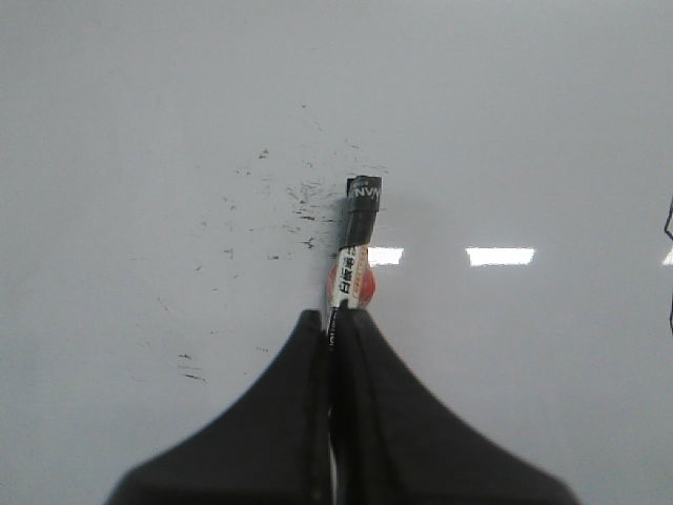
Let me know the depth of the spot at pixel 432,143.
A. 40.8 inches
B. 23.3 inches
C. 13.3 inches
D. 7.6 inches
C. 13.3 inches

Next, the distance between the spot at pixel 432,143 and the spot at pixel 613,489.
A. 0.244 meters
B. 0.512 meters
A. 0.244 meters

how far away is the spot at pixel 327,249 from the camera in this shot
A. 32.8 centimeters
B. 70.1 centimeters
A. 32.8 centimeters

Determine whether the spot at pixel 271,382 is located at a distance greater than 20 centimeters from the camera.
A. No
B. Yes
A. No

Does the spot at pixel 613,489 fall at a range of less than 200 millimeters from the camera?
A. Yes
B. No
B. No

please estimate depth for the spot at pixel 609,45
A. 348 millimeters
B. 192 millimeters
A. 348 millimeters

